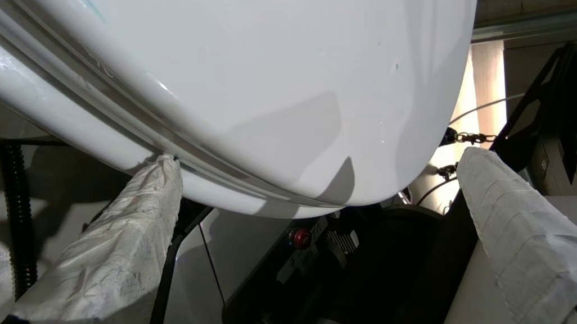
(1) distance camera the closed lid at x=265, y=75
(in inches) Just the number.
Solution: 4.7
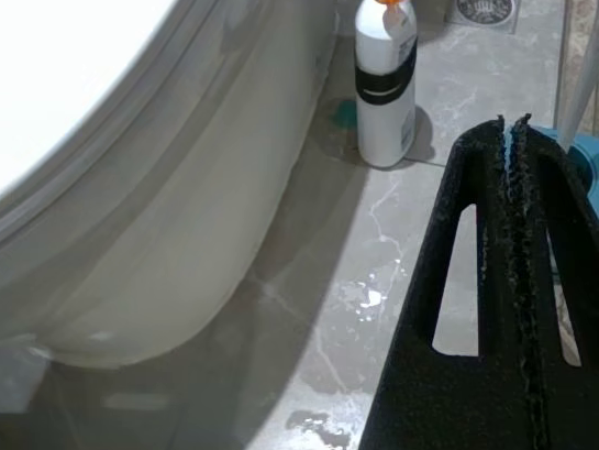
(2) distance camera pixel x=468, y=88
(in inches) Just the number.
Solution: 32.4
